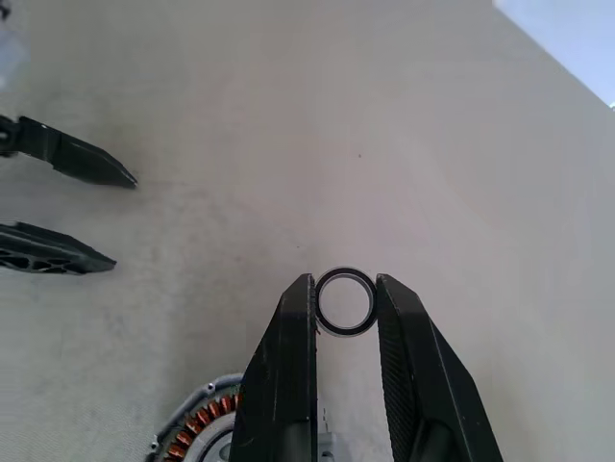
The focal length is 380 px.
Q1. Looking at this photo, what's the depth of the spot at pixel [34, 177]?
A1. Approx. 25.8 cm.

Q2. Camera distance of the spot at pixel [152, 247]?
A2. Approx. 25.2 cm.

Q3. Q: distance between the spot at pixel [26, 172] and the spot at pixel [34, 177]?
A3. Approx. 0.7 cm.

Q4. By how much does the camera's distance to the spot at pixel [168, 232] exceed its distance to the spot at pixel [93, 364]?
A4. Approx. 5.6 cm.

